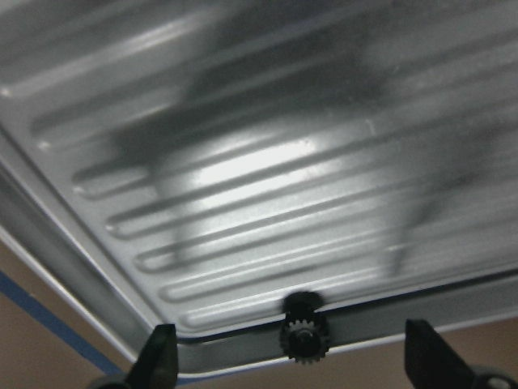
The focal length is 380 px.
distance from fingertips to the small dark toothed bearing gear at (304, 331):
8 millimeters
